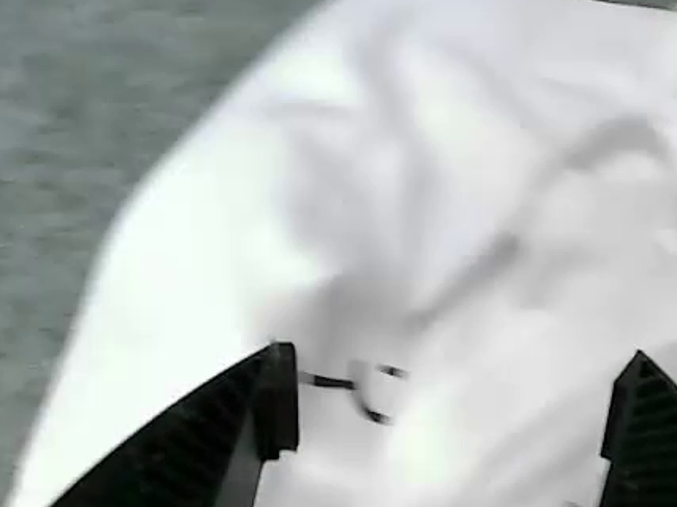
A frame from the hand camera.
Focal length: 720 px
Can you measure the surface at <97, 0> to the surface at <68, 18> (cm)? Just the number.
0.9
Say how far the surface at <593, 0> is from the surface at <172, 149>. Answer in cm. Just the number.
12.6
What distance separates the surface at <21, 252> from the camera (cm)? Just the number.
19.0
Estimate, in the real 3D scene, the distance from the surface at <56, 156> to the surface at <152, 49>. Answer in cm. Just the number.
3.8
